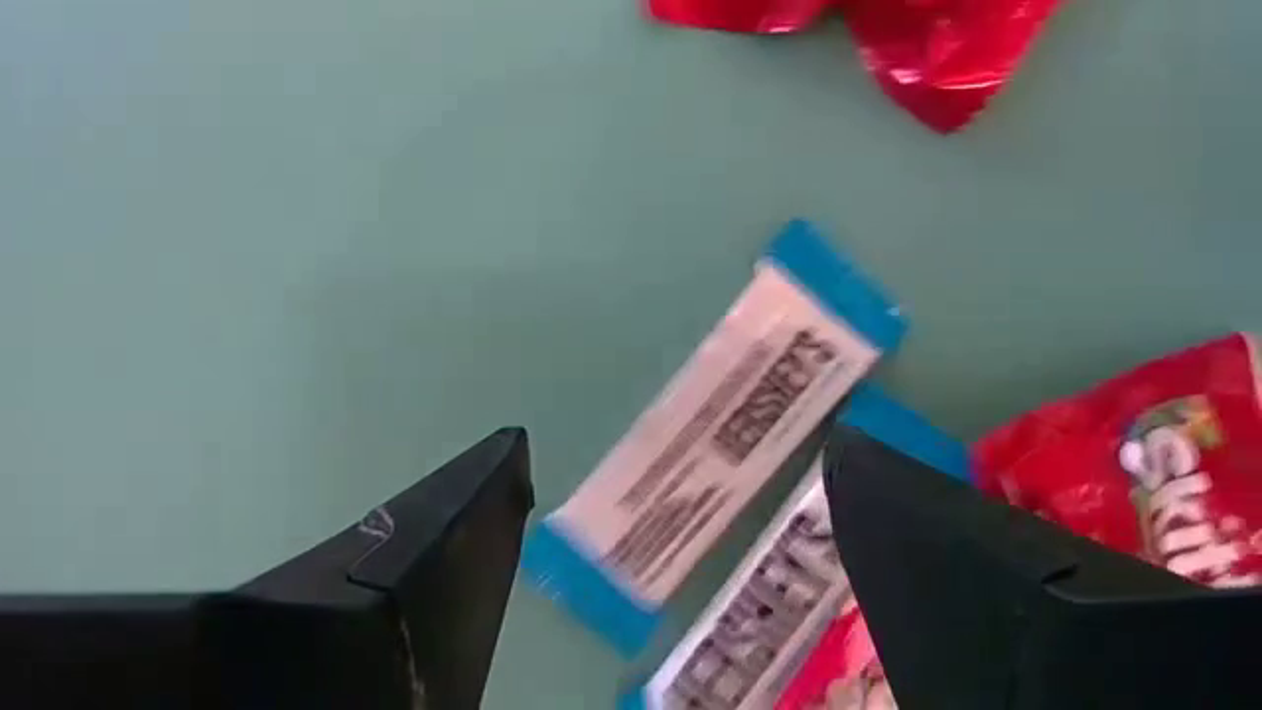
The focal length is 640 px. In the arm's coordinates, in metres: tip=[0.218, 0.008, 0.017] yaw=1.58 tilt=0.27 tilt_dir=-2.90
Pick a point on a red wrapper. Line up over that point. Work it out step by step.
Red wrapper: at (1128, 460)
Where the gripper would land: (685, 426)
Gap right in the image ~ 0.094 m
Gap up in the image ~ -0.007 m
Image right, in the arm's axes = (cos(yaw), sin(yaw)) = (cos(1.58), sin(1.58)) = (-0.009, 1.000)
Image up, in the arm's axes = (-sin(yaw), cos(yaw)) = (-1.000, -0.009)
Move = gap right * image right + gap up * image up = 0.094 * (-0.009, 1.000) + (-0.007) * (-1.000, -0.009) = (0.006, 0.094) m
New position = tip + move = (0.218, 0.008) + (0.006, 0.094) = (0.224, 0.102) m
Length of the move = sqrt(0.006**2 + 0.094**2) = 0.094 m
Lined up before the move (within 0.02 m)? 0.094 >= 0.02, so no
